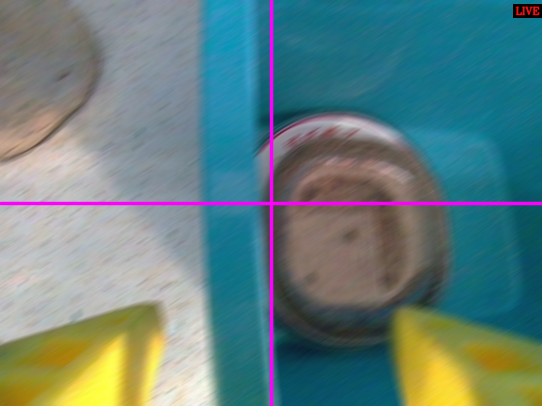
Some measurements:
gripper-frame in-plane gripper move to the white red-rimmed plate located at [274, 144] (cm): left 0.2; up 0.4
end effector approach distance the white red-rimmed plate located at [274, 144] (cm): 15.8
